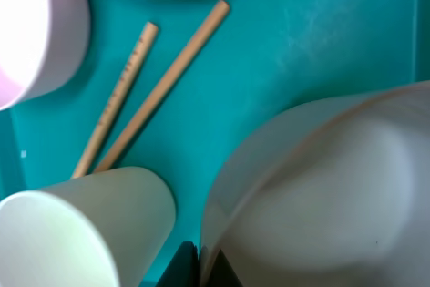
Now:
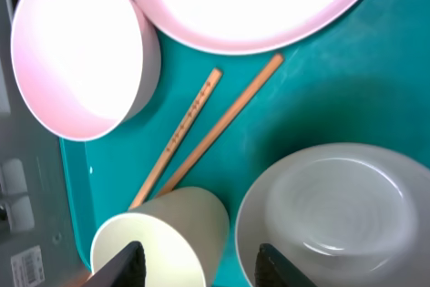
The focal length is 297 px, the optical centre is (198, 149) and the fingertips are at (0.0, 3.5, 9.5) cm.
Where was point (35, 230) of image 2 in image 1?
out of view
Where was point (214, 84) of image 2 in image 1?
[150, 41]
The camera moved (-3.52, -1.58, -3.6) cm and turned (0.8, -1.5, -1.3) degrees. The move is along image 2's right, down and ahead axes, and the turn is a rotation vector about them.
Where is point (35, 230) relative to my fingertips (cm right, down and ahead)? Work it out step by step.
In image 1: out of view, so can't triangulate
Depth ≈ 25.0 cm
Right of the camera ≈ -13.9 cm
Down from the camera ≈ 6.8 cm
Offset = (right, down, depth) - fingertips = (-13.9, 6.8, 25.0) - (0.0, 3.5, 9.5) = (-13.9, 3.3, 15.5) cm
Between the fingers? no
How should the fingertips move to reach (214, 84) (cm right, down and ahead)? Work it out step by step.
In image 1: (150, 41)
Lens distortion: small
With the camera's turn undone = (150, 41) rotated by (-0.8, 1.5, 1.3) degrees = (161, 45)
Disparity in x = 161 - 214 = -53 px
Pixels from centre = 161 - 198 = -37 px
Depth = (focal length * move right - pixels from centre * move ahead) / disparity = (297 * (-3.52) - (-37) * (-3.6)) / (-53) = (-1045.44 - 133.2) / (-53) = -1178.64 / (-53) = 22.2 cm
Right of the camera = (x - centre x) * depth / focal length = (214 - 198) * 22.2 / 297 = 1.2 cm
Down from the camera = (y - centre y) * depth / focal length = (84 - 149) * 22.2 / 297 = -4.9 cm
Offset = (right, down, depth) - fingertips = (1.2, -4.9, 22.2) - (0.0, 3.5, 9.5) = (1.2, -8.4, 12.7) cm
Between the fingers? no
